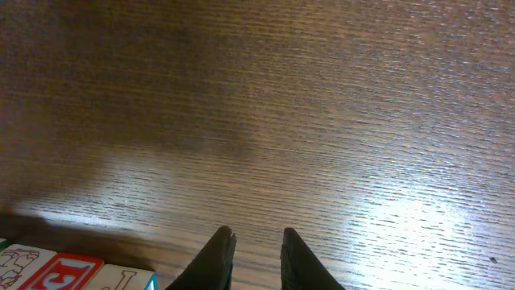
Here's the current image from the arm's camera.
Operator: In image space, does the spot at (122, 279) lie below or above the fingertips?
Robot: Below
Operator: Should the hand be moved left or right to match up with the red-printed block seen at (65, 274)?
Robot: Left
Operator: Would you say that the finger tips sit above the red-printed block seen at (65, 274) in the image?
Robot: Yes
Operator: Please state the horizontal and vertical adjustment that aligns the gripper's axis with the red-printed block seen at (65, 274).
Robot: 104 mm left and 52 mm down
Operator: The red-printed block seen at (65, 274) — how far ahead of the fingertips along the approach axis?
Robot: 26 mm
